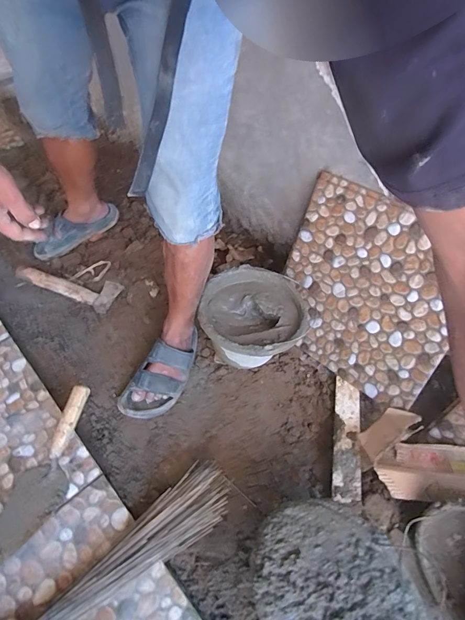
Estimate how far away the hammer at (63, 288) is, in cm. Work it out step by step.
Edge pixels: (15, 273), (122, 291)
Actual size parallel to the image plane ≈ 29.3 cm
Size in the image = sqrt((122 - 15)^2 + (291 - 273)^2) = 109 px
Focal length ≈ 350 px
Depth = focal length * actual size / size in the image = 350 * 29.3 / 109 = 94.1 cm
